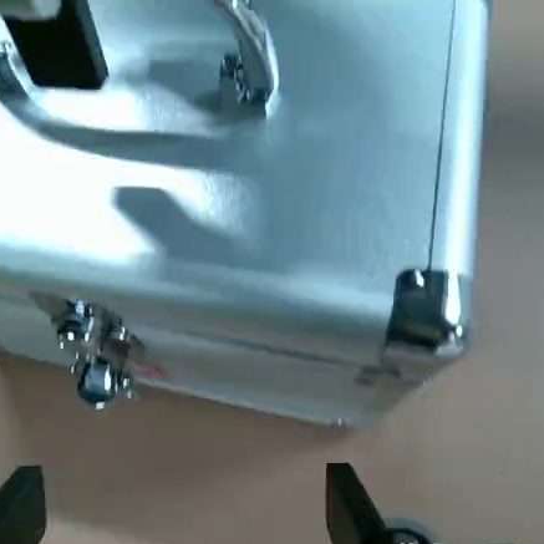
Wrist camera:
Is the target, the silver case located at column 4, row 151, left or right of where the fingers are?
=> left
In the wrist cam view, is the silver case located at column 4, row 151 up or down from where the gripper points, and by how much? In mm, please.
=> up 105
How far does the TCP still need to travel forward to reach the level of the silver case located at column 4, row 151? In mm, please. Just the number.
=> 27
